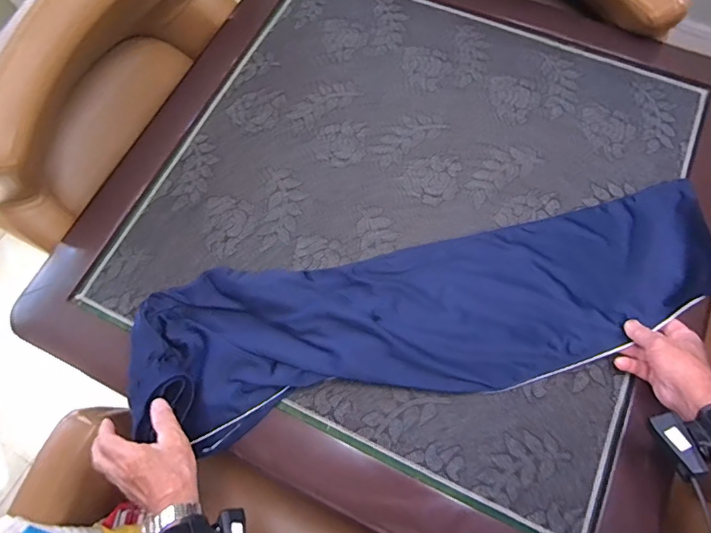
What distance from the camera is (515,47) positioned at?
834 millimetres

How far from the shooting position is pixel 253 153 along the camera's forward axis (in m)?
0.79

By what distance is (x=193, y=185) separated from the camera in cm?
76.9

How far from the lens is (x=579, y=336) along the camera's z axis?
2.090 ft

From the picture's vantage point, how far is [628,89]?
0.80 meters

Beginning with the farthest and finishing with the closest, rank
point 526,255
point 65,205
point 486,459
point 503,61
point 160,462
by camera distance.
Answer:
point 65,205 → point 503,61 → point 526,255 → point 486,459 → point 160,462

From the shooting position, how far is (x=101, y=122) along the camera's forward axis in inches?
38.19

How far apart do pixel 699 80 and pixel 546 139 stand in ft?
1.03

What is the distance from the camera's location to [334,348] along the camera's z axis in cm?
63.7

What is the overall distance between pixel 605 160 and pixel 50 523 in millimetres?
1033

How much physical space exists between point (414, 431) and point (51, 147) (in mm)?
869

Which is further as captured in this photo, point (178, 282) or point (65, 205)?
point (65, 205)

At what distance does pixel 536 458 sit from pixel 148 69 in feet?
3.46

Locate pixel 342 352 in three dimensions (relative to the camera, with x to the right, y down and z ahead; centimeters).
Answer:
(-1.9, 11.9, 63.6)

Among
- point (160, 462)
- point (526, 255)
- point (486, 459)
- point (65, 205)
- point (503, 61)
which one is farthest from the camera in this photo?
point (65, 205)

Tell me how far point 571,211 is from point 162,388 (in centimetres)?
65.5

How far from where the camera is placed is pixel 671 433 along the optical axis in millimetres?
498

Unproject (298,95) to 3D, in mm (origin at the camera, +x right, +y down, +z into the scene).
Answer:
(-103, -309, 828)

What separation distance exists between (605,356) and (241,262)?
55.2cm

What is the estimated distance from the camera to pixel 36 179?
884 millimetres

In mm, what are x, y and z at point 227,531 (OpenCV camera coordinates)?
(-141, 293, 506)

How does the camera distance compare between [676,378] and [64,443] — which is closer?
[676,378]

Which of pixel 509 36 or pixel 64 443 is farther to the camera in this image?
pixel 509 36
